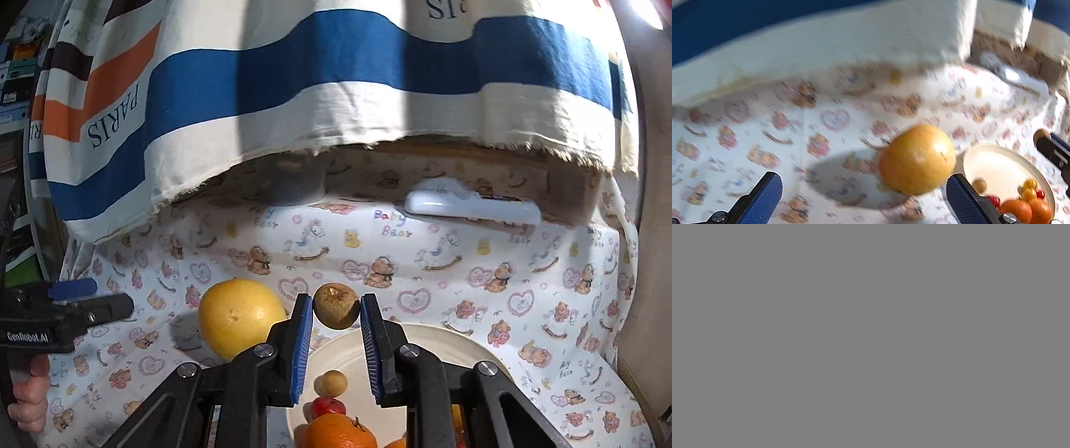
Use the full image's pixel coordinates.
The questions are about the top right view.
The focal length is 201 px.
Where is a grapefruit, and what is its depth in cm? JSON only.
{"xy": [918, 160], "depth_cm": 19.1}
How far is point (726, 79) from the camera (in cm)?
14.3
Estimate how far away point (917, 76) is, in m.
0.23
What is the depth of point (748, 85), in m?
0.15
